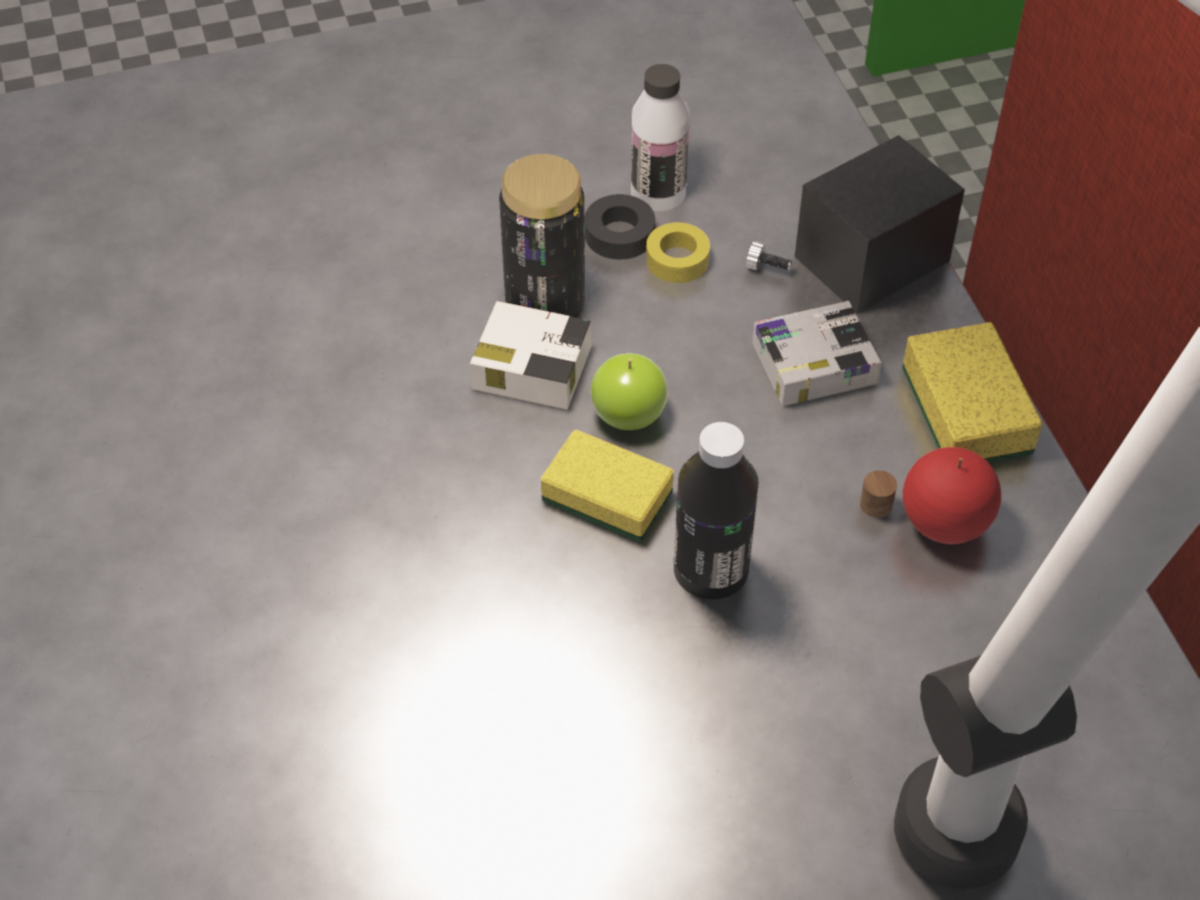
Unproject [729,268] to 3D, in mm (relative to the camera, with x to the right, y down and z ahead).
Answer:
(111, -156, 1575)

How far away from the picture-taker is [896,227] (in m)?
1.487

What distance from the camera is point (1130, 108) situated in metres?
1.876

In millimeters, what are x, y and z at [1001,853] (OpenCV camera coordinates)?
(261, 263, 1195)

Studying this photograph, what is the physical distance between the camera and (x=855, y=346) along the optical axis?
148.1 cm

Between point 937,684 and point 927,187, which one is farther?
point 927,187

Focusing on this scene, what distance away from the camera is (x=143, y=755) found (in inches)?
50.37

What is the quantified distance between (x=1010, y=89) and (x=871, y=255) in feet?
2.407

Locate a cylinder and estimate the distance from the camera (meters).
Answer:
[878,493], 1.390 meters

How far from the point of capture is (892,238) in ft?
4.903

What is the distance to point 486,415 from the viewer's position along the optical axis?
1472 mm

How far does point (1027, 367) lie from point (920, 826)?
1.155 m

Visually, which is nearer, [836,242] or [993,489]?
[993,489]

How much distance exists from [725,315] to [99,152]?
1.950 feet

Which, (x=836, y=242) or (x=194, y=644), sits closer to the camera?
(x=194, y=644)

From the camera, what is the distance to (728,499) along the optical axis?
1.274 meters

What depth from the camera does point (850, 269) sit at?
151.7cm

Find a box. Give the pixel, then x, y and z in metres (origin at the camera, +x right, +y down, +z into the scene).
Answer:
[531,355], at (-0.055, -0.076, 1.468)

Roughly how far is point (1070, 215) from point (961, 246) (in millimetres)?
869
